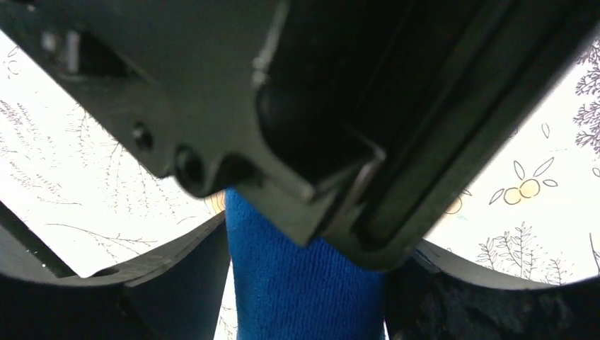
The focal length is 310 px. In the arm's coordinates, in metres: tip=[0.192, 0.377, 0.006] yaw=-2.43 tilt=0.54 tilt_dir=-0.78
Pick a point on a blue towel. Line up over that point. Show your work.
Blue towel: at (309, 297)
Going straight down, the gripper lands at: (301, 209)
Gap right in the picture: about 0.006 m
Gap up in the picture: about 0.000 m
Picture right, in the arm's axes = (cos(yaw), sin(yaw)) = (cos(-2.43), sin(-2.43)) = (-0.757, -0.653)
Picture up, in the arm's axes = (-sin(yaw), cos(yaw)) = (0.653, -0.757)
Move = gap right * picture right + gap up * picture up = 0.006 * (-0.757, -0.653) + 0.000 * (0.653, -0.757) = (-0.005, -0.004) m
Target = tip + move = (0.192, 0.377) + (-0.005, -0.004) = (0.187, 0.373) m
Length of the move = sqrt((-0.005)^2 + (-0.004)^2) = 0.006 m
Already lined up (within 0.02 m)? 0.006 < 0.02, so yes
